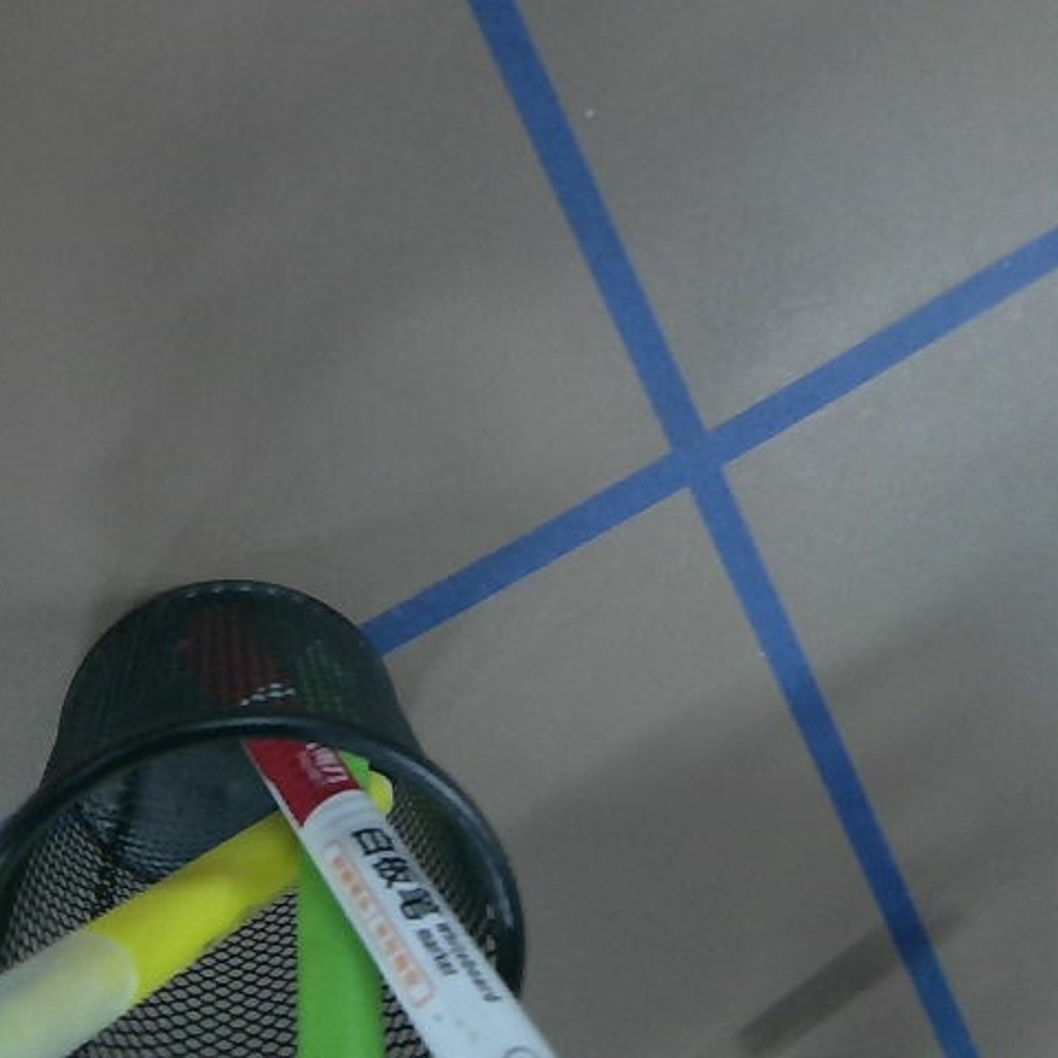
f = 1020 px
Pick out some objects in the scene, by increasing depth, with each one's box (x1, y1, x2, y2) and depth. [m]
- white and red marker: [245, 741, 553, 1058]; 0.129 m
- green marker: [298, 754, 384, 1058]; 0.146 m

